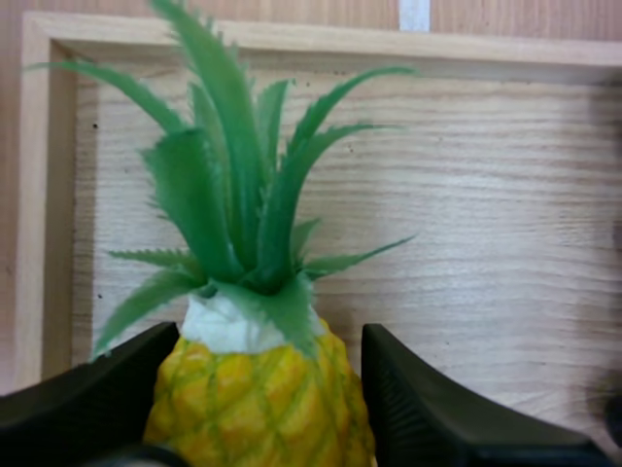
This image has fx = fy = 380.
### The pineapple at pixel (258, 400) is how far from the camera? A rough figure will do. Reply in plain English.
Looks like 8 cm.

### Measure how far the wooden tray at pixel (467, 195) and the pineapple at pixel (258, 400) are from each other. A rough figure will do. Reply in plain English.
Just about 10 cm.

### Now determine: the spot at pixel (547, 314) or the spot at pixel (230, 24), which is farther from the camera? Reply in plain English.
It would be the spot at pixel (547, 314).

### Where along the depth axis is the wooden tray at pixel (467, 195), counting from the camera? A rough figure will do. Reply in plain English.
I'd say 14 cm.

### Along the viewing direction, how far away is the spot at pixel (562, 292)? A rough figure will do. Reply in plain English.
Its depth is about 14 cm.

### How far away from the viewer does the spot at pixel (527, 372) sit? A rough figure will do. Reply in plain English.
14 cm.

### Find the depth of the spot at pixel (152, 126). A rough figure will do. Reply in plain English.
That's 13 cm.

